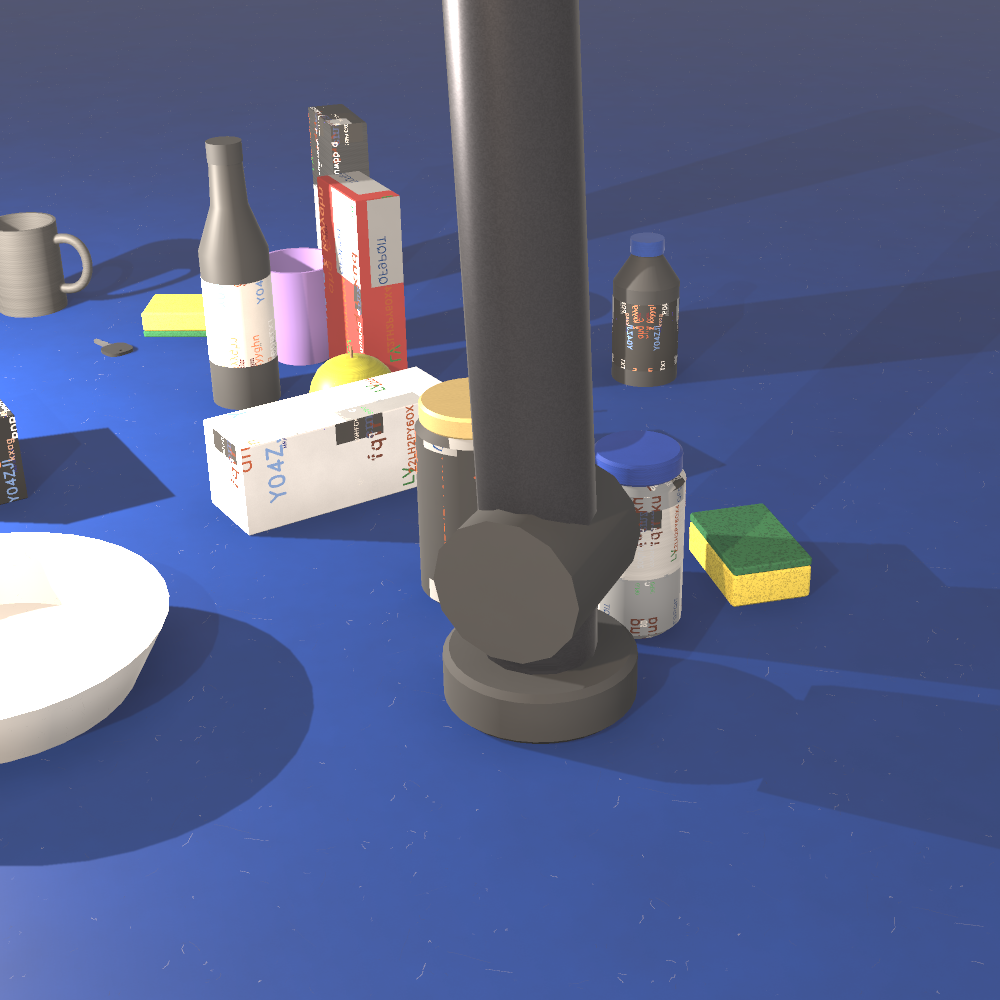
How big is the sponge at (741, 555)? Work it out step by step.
Physical size ≈ 7.6 cm
Opposite edges: (698, 561), (802, 547)
Apparent size = √((802 − 698)² + (561 − 547)²) = 105 px
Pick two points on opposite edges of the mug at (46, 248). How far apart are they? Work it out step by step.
Physical size ≈ 10.6 cm
Opposite edges: (46, 213), (46, 314)
Apparent size = 314 − 213 = 101 px
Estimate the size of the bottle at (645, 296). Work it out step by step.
Physical size ≈ 13.6 cm
Opposite edges: (643, 386), (648, 233)
Apparent size = √((648 − 643)² + (386 − 233)²) = 153 px
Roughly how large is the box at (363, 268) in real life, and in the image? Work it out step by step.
Physical size ≈ 16.0 cm
Opposite edges: (357, 171), (369, 355)
Apparent size = √((369 − 357)² + (355 − 171)²) = 184 px
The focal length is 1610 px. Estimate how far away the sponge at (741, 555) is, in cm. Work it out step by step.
Distance = focal length × physical size / apparent size = 1610 × 7.6 / 105 = 116.5 cm
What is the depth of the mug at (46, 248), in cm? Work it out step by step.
Distance = focal length × physical size / apparent size = 1610 × 10.6 / 101 = 169.0 cm
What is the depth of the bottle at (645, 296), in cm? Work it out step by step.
Distance = focal length × physical size / apparent size = 1610 × 13.6 / 153 = 143.1 cm
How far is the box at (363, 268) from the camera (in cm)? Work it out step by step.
Distance = focal length × physical size / apparent size = 1610 × 16.0 / 184 = 140.0 cm
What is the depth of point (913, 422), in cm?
137.1
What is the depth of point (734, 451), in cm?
132.5
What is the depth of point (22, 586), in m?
1.114
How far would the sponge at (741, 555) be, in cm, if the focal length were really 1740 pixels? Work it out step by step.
Distance = focal length × physical size / apparent size = 1740 × 7.6 / 105 = 125.9 cm
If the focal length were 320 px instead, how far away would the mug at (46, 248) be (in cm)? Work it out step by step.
Distance = focal length × physical size / apparent size = 320 × 10.6 / 101 = 33.6 cm
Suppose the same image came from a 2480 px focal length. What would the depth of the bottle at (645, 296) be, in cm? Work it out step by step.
Distance = focal length × physical size / apparent size = 2480 × 13.6 / 153 = 220.4 cm
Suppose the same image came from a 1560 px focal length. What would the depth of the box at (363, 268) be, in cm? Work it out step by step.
Distance = focal length × physical size / apparent size = 1560 × 16.0 / 184 = 135.7 cm
